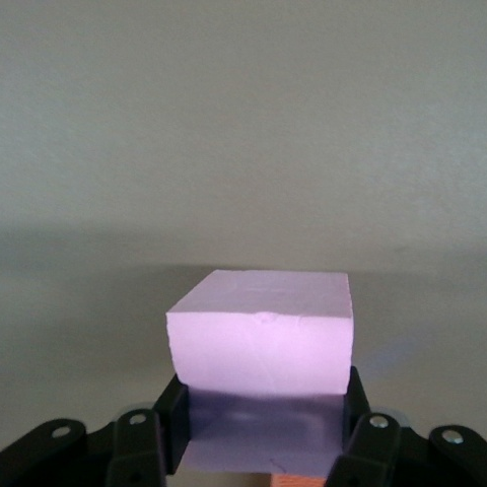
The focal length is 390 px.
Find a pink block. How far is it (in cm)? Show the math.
Location: (253, 332)
Opposite edges: (168, 333), (352, 333)
Size in the image = 352 − 168 = 184 px
Physical size ≈ 6.1 cm
Distance = focal length × physical size / size in the image = 390 × 6.1 / 184 = 12.9 cm
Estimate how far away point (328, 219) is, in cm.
27.2
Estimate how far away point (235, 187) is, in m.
0.264
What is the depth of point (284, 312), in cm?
12.9
